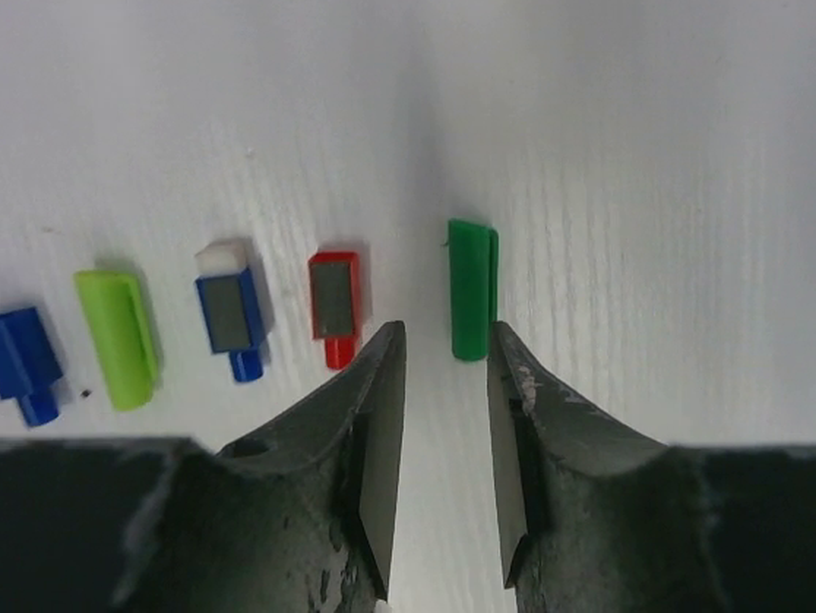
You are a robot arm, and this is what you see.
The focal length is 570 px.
What is the maximum extent of the green cap at [111, 294]? Give it in centimetres. Digits only. Answer: 4.0
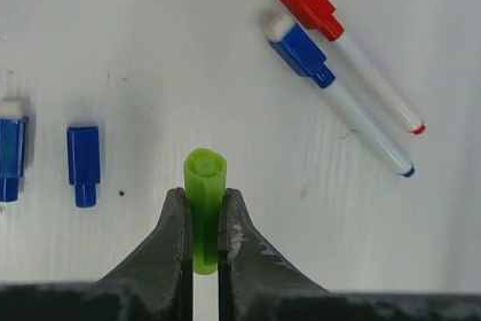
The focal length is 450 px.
What is the maximum extent of the blue cap at [83, 139]? Give it in centimetres. Digits only. Answer: 3.4
